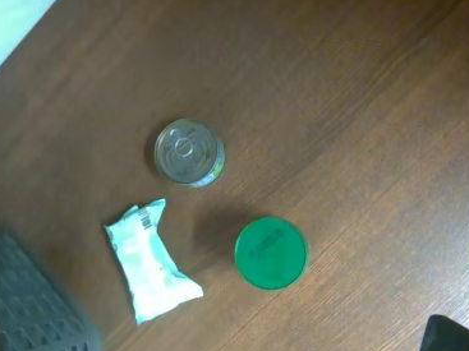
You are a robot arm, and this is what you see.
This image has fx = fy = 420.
Which direction, left or right, do you sweep the pale mint packet at pixel (x=161, y=287) to get it farther from the gripper, as the camera sees it?
left
If the pale mint packet at pixel (x=161, y=287) were moved to the other side of the green-lidded jar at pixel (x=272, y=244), which way would it travel in the picture, left or right?
right
